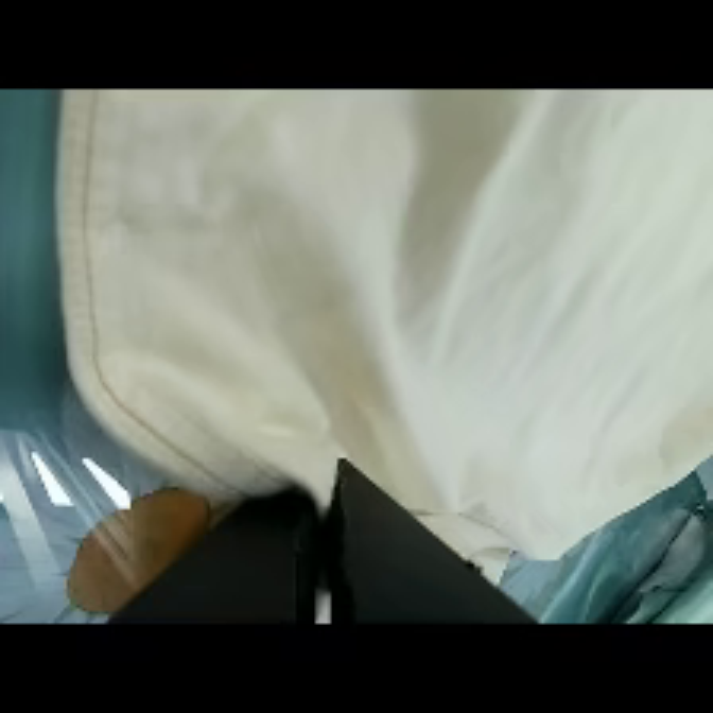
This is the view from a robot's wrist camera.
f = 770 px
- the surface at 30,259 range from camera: 5.1 inches
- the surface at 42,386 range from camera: 5.7 inches
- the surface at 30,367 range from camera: 5.5 inches
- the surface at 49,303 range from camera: 5.3 inches
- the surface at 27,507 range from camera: 6.2 inches
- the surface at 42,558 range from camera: 6.6 inches
